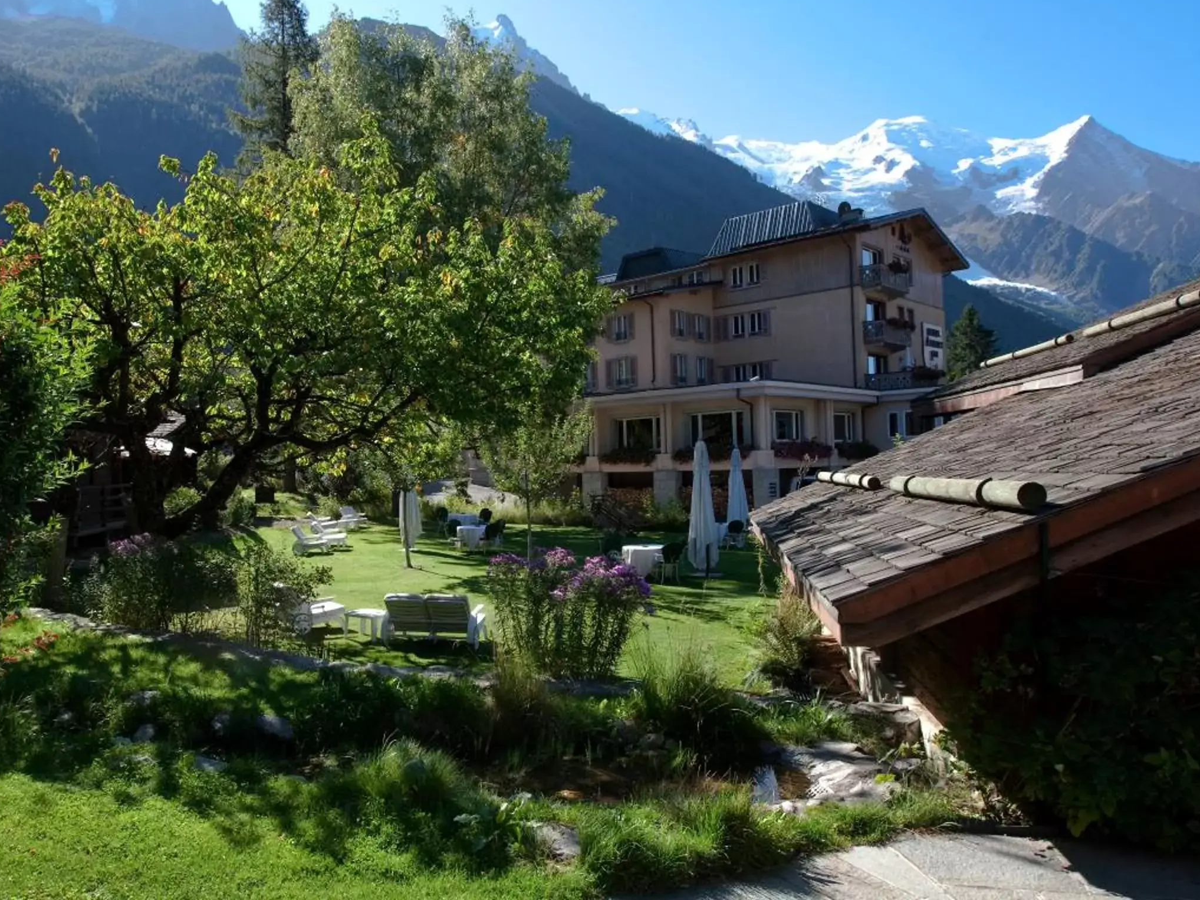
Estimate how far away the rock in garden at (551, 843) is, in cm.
564.8
